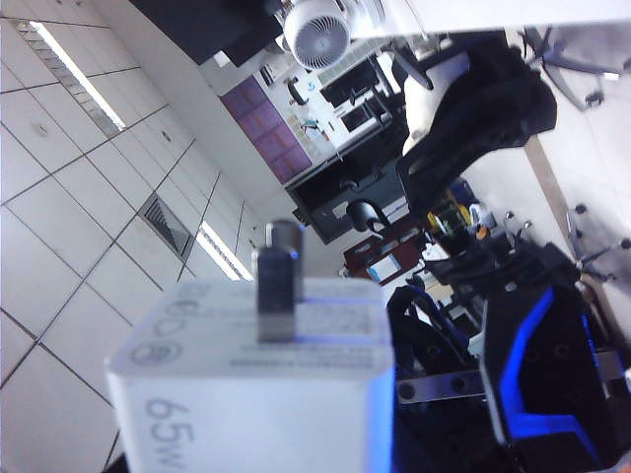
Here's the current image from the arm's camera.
[request] Can you tell how far the spot at (41, 269) is from the camera in meters? Digits only.
[reply] 2.50
[request] Which of the spot at (77, 321) and the spot at (411, 171) is at the greater distance from the camera?
[reply] spot at (77, 321)
[request] Find the depth of the spot at (580, 151). Report lengths in meters. Digits only.
[reply] 2.58
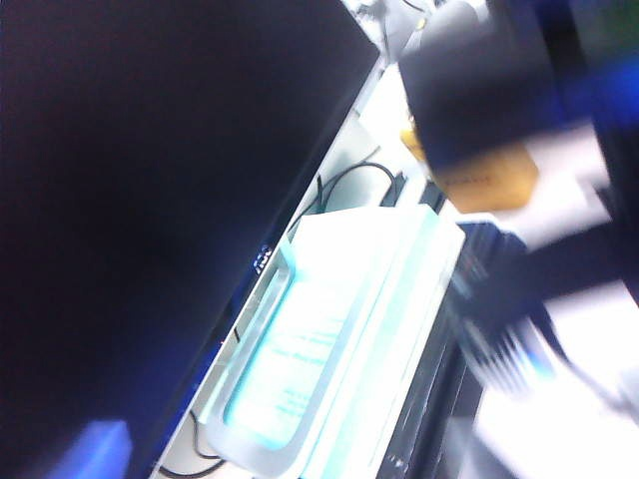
[request] Can you tell how far the spot at (269, 426) is from the camera in meters? Digits only.
[reply] 0.38
[request] Which of the spot at (145, 167) and the spot at (306, 129) is at the greater distance from the camera?
[reply] spot at (306, 129)
[request] Find the depth of the spot at (180, 232). Report lengths in meters. Digits only.
[reply] 0.33
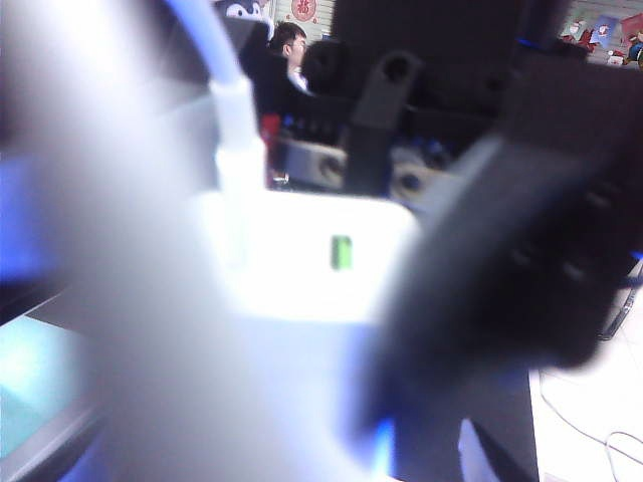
[request] Can you tell how far the spot at (177, 90) is from the camera in meters? Digits only.
[reply] 0.09
[request] Which of the spot at (541, 94) and the spot at (491, 51) is at the greater distance from the camera?
[reply] spot at (491, 51)
[request] Find the depth of the spot at (318, 212). Report lengths in meters. Digits only.
[reply] 0.09
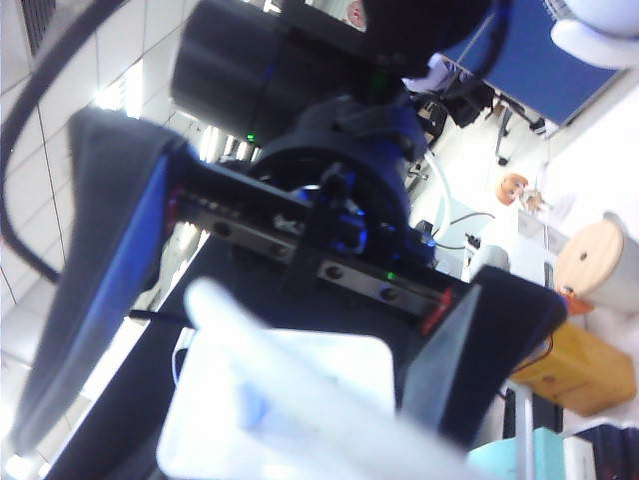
[request] Can you tell how far the spot at (571, 245) is from the camera in meters? Digits only.
[reply] 0.59
[request] Which of the spot at (457, 31) and the spot at (61, 183) is at the greater distance from the camera?
[reply] spot at (61, 183)
[request] Find the depth of the spot at (453, 151). Report lengths in meters. Digits only.
[reply] 3.94
